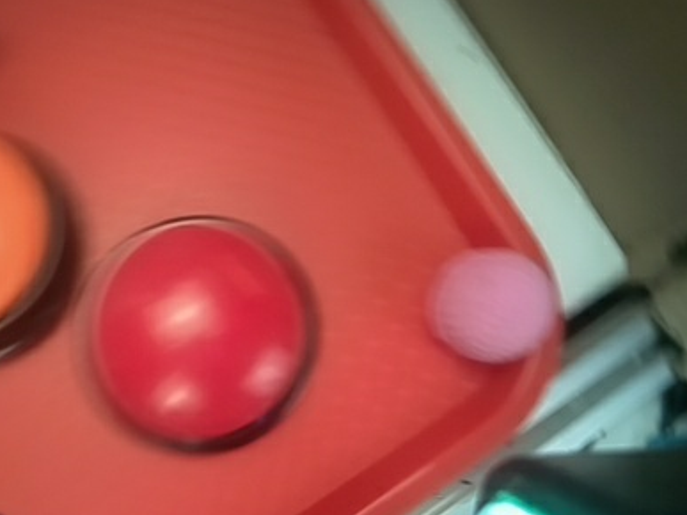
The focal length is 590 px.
Straight-line distance, the tray seen at x=190, y=55 to the red button seen at x=203, y=313? Measure in inches. Answer in a sentence.

It comes to 4.7 inches.

The red button seen at x=203, y=313: how wide? Measure in inches. Answer in a sentence.

I'd estimate 3.0 inches.

What's the pink ball seen at x=494, y=308's width? Measure in inches. Answer in a sentence.

It's about 1.8 inches across.

Depth-wise, the red button seen at x=203, y=313 or the tray seen at x=190, y=55: which comes first? Answer in a sentence.

The closer one is the red button.

depth from camera for the pink ball seen at x=494, y=308
Measure in inches. Tell me briefly.

About 8.0 inches from the camera.

